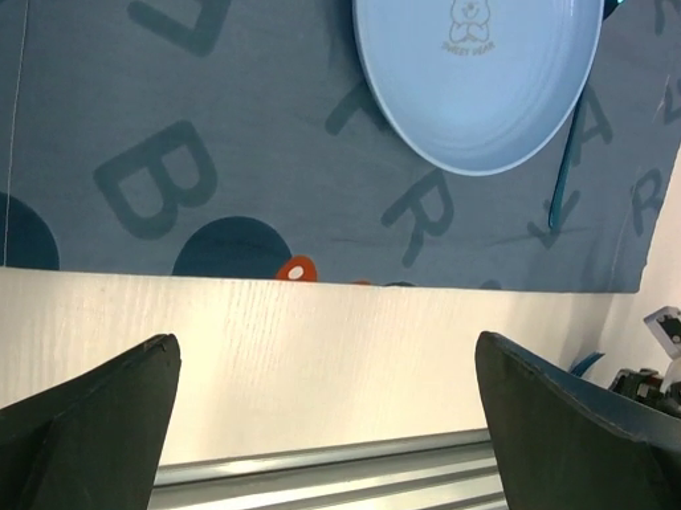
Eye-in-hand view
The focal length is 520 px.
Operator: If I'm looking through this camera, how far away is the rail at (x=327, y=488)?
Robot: 0.367 meters.
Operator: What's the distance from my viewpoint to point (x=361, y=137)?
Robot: 0.316 meters.
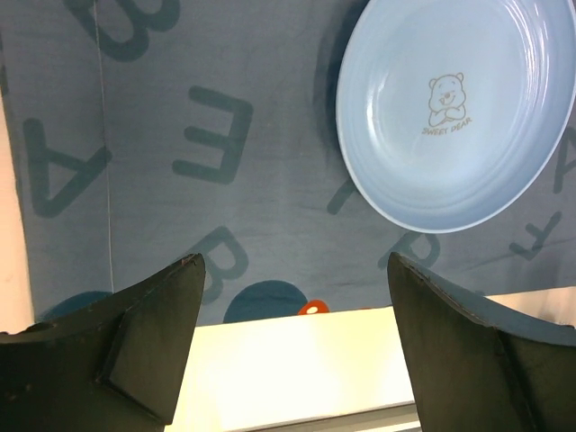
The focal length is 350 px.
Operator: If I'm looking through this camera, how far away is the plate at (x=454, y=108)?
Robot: 0.271 meters.
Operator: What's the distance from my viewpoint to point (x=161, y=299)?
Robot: 0.103 meters.
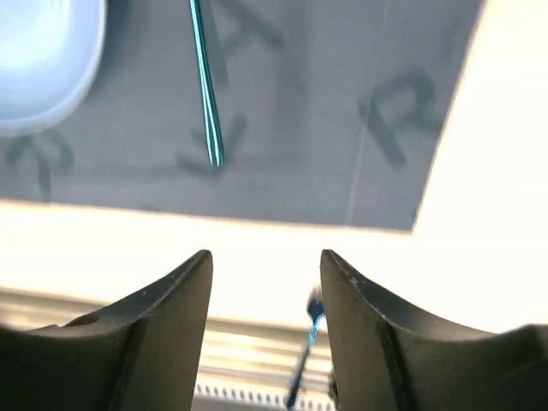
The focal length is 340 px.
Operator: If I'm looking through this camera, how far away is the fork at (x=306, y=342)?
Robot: 0.352 meters.
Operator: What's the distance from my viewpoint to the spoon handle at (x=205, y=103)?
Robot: 0.221 meters.
